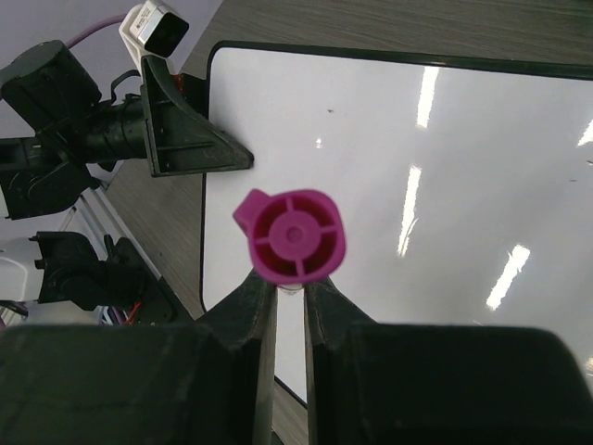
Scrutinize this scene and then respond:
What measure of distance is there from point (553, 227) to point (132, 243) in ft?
1.866

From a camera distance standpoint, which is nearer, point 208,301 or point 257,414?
point 257,414

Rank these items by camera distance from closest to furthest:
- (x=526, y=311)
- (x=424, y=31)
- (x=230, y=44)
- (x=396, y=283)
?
(x=526, y=311) < (x=396, y=283) < (x=230, y=44) < (x=424, y=31)

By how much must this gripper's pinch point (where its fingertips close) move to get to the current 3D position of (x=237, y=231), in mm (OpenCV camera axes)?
(-55, -9, 202)

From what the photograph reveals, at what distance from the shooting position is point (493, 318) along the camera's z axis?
206mm

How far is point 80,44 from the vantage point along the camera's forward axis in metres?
0.608

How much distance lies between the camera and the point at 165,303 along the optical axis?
19.75 inches

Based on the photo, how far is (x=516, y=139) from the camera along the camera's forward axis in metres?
0.182

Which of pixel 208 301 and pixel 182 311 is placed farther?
pixel 182 311

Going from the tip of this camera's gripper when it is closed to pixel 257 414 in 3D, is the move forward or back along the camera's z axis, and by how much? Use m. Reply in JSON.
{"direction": "back", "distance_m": 0.081}

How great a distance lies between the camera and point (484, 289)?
0.206 metres

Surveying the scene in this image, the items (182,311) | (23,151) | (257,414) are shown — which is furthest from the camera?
(182,311)

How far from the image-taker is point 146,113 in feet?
1.001

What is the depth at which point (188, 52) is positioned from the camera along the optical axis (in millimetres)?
667

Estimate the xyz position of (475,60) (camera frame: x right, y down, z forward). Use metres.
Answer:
(0.090, -0.082, 0.183)

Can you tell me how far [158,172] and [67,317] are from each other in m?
0.493

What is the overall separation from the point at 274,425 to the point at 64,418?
396 mm

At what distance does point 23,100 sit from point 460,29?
42.9 cm

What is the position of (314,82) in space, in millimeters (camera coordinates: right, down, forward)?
(11, -92, 239)

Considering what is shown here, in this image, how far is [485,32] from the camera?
1.197 feet

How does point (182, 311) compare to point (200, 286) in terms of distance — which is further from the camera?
point (182, 311)

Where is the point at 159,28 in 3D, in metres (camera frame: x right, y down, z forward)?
(-0.125, -0.175, 0.325)

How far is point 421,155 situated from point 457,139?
21 mm

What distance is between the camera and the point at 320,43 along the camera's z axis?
0.490 metres

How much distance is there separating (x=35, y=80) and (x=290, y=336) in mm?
313

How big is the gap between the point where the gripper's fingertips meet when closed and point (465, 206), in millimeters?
114

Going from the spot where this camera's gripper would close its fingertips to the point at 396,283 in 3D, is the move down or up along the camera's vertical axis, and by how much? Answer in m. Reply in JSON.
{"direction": "down", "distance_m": 0.022}
